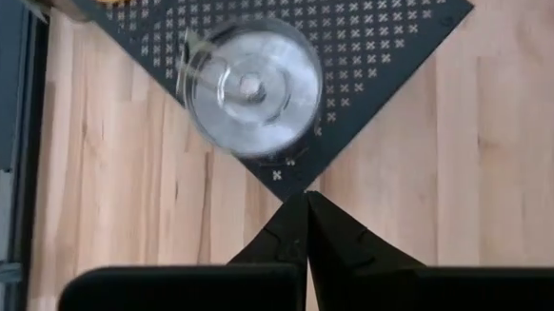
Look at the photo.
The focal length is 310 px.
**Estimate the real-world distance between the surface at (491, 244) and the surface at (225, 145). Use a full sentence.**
The surface at (225, 145) lies at a distance from the surface at (491, 244) of about 35.2 cm.

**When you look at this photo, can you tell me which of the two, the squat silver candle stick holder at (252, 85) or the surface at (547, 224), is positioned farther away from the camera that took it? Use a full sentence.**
In this photo, of the squat silver candle stick holder at (252, 85) and the surface at (547, 224), the more distant one is the surface at (547, 224).

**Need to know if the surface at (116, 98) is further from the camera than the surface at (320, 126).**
yes

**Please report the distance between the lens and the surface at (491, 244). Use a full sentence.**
The camera is separated from the surface at (491, 244) by 35.3 cm.

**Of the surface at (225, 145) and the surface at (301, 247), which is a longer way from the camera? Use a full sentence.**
Measured from the camera, the farther of the surface at (225, 145) and the surface at (301, 247) is the surface at (225, 145).

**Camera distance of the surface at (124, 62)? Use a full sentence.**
Measured from the camera, the surface at (124, 62) is 42.3 cm away.

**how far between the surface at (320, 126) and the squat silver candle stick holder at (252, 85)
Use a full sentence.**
The 3D distance between the surface at (320, 126) and the squat silver candle stick holder at (252, 85) comes to 9.9 cm.

